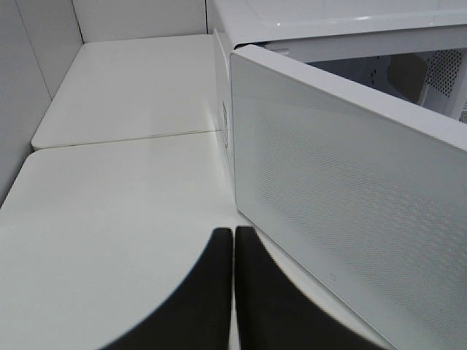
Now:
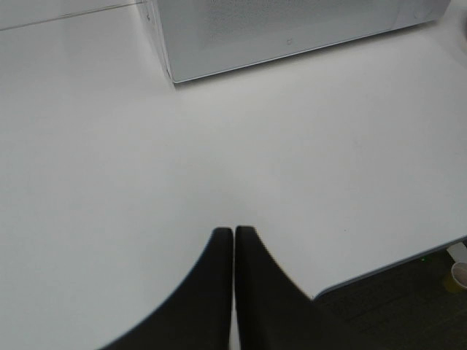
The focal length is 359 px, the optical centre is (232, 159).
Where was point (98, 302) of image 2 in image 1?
out of view
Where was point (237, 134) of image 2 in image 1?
[303, 275]
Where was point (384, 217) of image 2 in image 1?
out of view
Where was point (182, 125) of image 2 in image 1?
hidden
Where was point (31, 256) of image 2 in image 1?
out of view
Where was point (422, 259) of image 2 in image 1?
out of view
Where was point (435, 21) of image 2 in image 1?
out of view
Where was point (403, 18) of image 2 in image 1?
out of view
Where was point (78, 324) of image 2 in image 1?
out of view
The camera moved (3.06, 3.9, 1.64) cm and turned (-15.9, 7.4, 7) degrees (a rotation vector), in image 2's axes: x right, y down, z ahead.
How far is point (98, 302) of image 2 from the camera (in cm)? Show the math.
Same point in image 1: out of view, so can't triangulate
Estimated depth: about 34.7 cm
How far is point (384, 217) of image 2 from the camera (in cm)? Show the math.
Same point in image 1: out of view, so can't triangulate
Estimated depth: about 38.7 cm
